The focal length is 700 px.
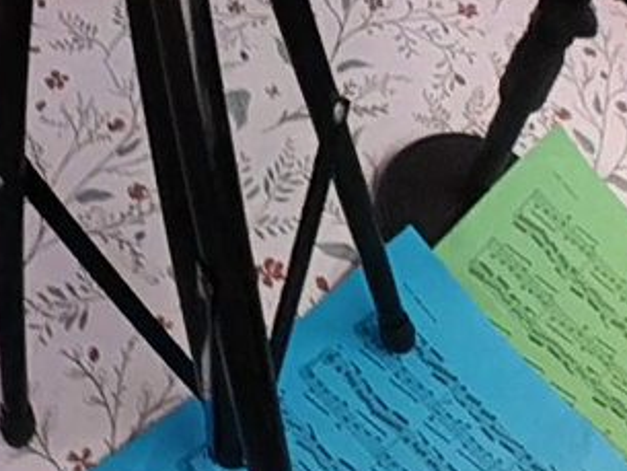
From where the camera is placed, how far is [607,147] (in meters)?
0.466

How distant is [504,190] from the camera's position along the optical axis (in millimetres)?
391

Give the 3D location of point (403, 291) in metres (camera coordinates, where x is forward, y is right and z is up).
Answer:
(0.380, 0.049, -0.030)

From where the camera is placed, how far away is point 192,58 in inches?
6.08

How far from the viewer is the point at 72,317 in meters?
0.361

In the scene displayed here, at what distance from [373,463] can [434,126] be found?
226 millimetres

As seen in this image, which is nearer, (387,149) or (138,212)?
(138,212)

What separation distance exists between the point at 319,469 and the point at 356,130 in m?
0.216

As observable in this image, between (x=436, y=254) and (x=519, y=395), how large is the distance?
0.091 metres

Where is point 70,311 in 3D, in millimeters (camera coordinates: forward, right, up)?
(362, -130, -42)

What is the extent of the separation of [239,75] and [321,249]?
0.141 metres

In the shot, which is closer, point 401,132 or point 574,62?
point 401,132

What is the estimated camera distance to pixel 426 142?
431 millimetres

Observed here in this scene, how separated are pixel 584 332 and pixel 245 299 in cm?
27.4

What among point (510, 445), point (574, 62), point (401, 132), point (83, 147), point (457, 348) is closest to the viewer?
point (510, 445)

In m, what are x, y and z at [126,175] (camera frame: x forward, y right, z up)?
(0.409, -0.112, 0.035)

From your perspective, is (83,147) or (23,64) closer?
(23,64)

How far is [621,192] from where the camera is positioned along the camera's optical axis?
44.7 cm

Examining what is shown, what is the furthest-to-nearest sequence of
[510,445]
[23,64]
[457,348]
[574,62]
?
[574,62], [457,348], [510,445], [23,64]

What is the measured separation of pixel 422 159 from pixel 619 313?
0.152 meters

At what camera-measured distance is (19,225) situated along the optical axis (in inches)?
9.32

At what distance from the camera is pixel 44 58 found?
0.450 metres

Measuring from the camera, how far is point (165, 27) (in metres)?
0.151
